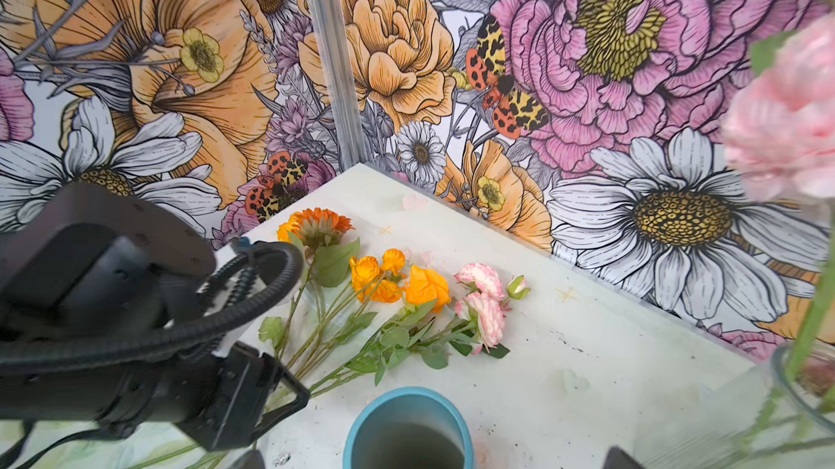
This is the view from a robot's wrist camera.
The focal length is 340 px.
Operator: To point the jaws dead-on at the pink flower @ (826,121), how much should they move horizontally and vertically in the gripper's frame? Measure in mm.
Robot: Right: 145 mm, up: 79 mm.
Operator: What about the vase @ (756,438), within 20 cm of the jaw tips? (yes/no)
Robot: No.
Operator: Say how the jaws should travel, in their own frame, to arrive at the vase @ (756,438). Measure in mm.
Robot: Right: 246 mm, down: 129 mm, forward: 111 mm.
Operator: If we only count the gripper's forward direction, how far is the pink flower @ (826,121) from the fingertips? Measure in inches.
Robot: 2.8 in.
